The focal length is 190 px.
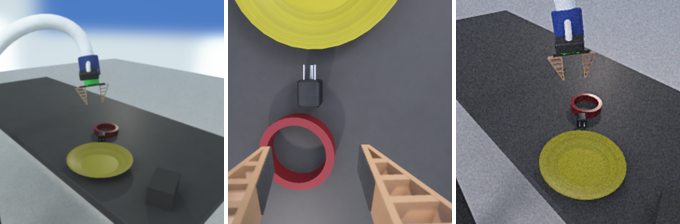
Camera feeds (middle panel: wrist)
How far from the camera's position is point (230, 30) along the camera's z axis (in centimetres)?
22.7

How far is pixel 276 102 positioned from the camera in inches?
9.66

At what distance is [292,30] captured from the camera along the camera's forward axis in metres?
0.210

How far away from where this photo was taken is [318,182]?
0.241 meters

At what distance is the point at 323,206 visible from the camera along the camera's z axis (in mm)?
276

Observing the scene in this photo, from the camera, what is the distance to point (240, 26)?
22.6 cm

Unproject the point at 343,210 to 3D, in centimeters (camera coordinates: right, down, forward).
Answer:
(0.4, 13.9, 27.6)

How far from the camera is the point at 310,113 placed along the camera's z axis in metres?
0.247

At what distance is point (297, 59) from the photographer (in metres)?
0.233

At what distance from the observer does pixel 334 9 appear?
0.708 feet

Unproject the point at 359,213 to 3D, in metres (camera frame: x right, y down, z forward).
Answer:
(0.025, 0.142, 0.276)

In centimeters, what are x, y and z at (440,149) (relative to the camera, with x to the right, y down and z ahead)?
(12.3, 4.6, 25.3)
